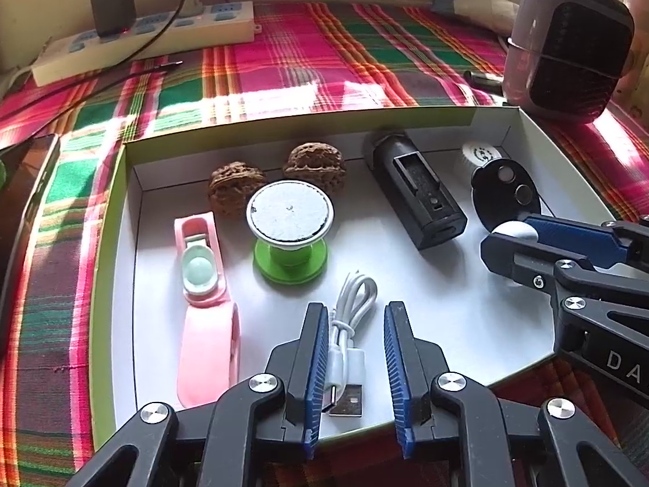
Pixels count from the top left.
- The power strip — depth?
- ~26.8 cm.
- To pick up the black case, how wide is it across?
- ~2.8 cm.
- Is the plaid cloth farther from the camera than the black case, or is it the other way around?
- The plaid cloth.
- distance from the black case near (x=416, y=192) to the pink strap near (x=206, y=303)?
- ~10.5 cm.
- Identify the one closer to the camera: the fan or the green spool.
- The green spool.
